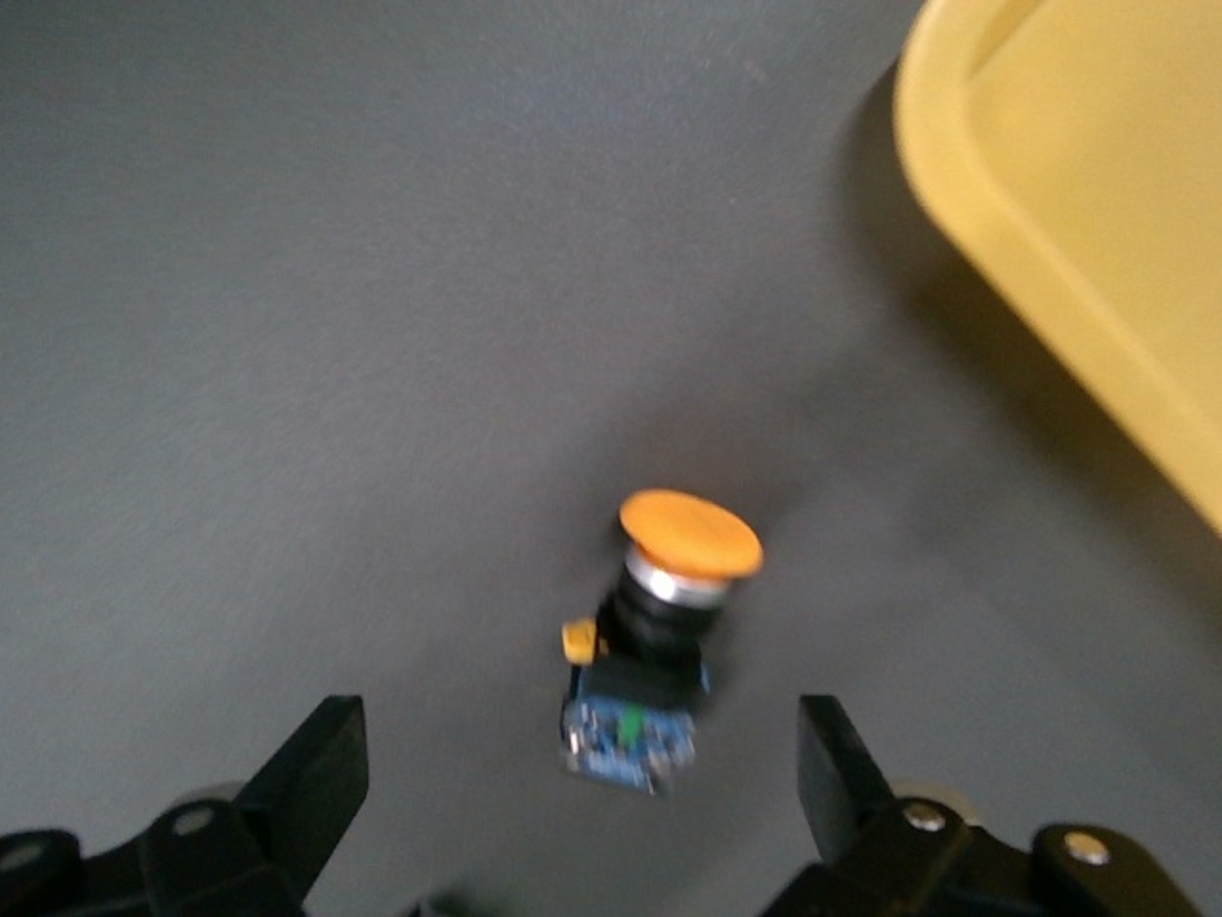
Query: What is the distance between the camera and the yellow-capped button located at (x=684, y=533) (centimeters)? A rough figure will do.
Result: 19 centimeters
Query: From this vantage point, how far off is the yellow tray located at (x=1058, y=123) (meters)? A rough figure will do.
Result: 0.19 meters
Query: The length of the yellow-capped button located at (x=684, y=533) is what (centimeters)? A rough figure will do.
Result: 4 centimeters
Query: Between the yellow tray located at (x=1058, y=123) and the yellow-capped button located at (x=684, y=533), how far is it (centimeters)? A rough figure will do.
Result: 14 centimeters
